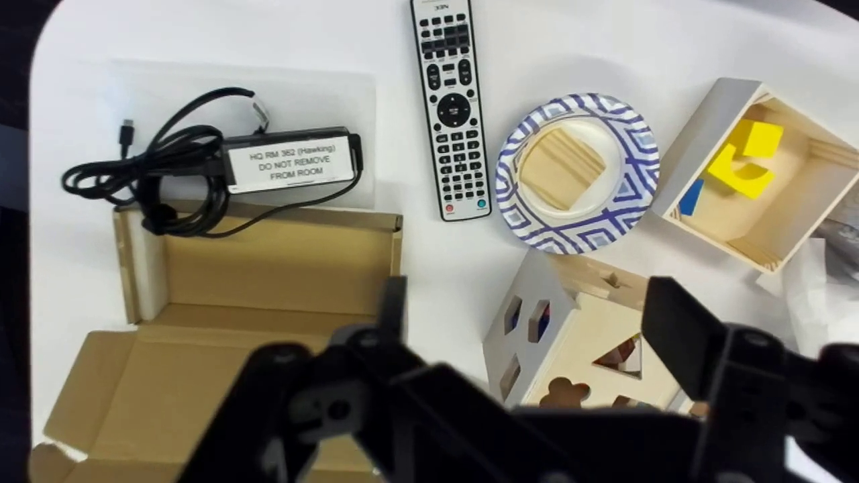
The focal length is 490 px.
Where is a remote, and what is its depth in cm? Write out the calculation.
Pixel: (453, 115)
Endpoints: (426, 112), (480, 104)
Span in the image = √((480 − 426)² + (112 − 104)²) = 55 px
True span ≈ 5.0 cm
Depth = focal length × true span / span in the image = 490 × 5.0 / 55 = 44.5 cm
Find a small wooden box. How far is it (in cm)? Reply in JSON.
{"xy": [798, 195], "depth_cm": 48.0}
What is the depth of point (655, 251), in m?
0.523
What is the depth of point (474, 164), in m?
0.466
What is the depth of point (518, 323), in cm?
47.9
